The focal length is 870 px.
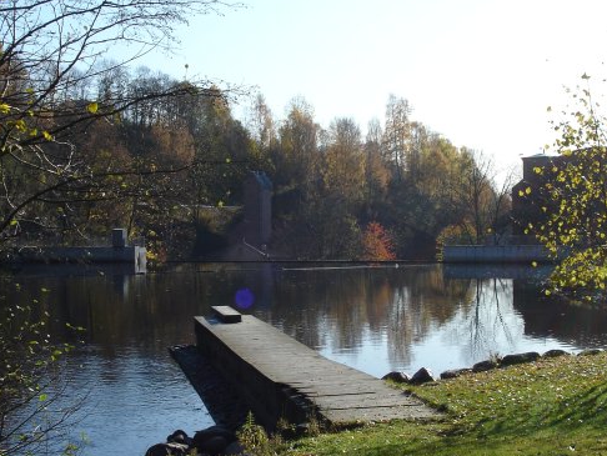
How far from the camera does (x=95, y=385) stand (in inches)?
827

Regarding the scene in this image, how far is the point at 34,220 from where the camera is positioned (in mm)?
8022

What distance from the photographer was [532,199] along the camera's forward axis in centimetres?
5890

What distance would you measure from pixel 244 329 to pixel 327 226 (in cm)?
4436

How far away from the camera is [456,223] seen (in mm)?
77821

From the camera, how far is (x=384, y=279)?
170 feet

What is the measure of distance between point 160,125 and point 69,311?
21907 mm

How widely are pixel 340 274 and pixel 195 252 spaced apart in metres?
19.9

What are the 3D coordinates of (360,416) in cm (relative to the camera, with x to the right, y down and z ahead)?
(88, 292, 1341)

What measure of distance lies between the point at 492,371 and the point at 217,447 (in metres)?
6.64

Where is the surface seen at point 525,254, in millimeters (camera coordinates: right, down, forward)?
(16183, 1919, 63129)

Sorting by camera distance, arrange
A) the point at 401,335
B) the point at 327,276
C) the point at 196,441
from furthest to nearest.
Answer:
the point at 327,276 → the point at 401,335 → the point at 196,441

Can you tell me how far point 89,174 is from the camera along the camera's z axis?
731 centimetres

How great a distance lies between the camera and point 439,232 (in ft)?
259

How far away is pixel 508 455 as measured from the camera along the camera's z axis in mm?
9633

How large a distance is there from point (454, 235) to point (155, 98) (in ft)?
226

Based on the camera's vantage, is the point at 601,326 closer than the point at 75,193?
No

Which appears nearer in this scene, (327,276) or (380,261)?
(327,276)

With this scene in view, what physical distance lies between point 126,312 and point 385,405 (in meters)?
23.1

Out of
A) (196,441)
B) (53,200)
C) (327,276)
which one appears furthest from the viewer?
(327,276)

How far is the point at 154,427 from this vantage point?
58.2 ft

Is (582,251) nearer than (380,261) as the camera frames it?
Yes

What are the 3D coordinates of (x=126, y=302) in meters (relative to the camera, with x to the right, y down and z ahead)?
(-7.92, 3.36, 39.02)
